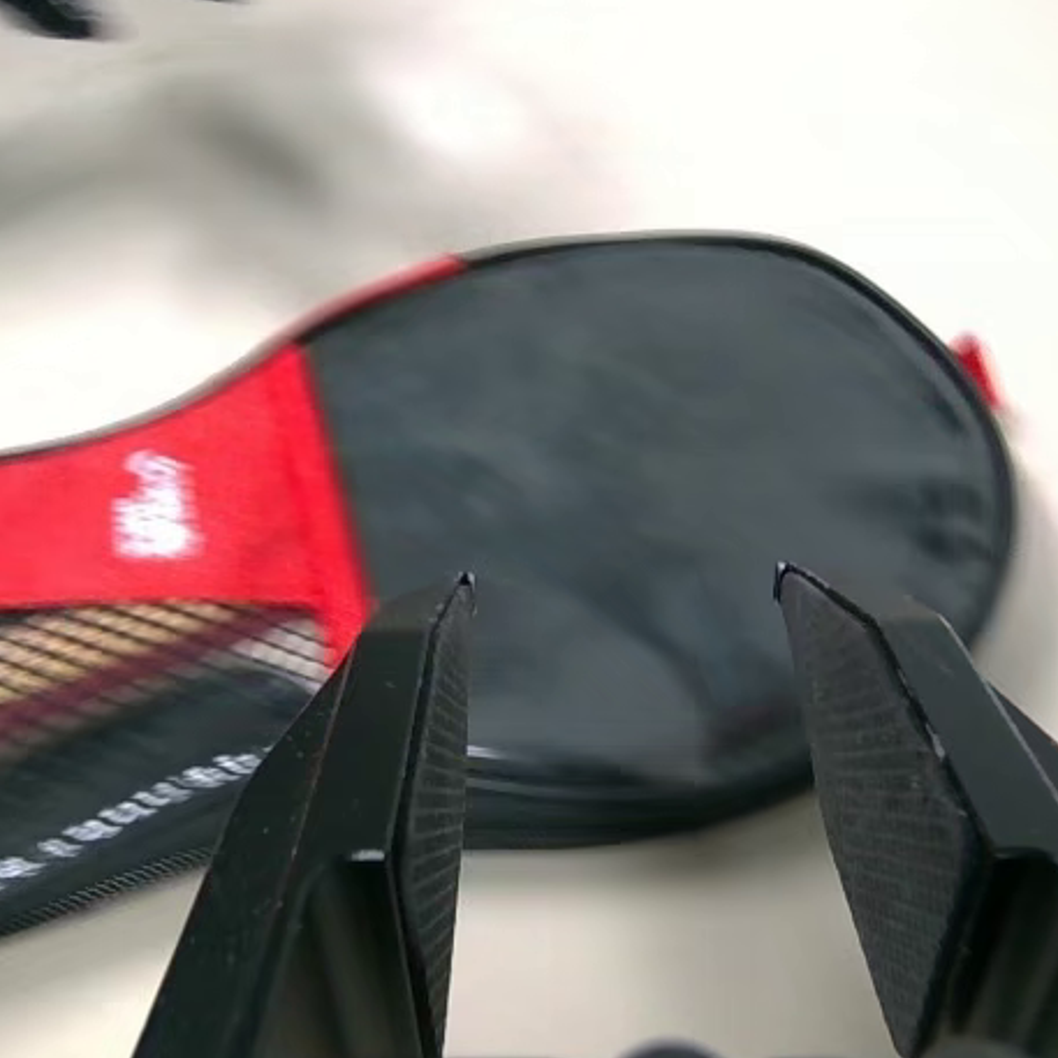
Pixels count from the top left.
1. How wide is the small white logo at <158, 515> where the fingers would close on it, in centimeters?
About 1.8 cm.
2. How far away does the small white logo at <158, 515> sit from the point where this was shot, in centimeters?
About 20.6 cm.
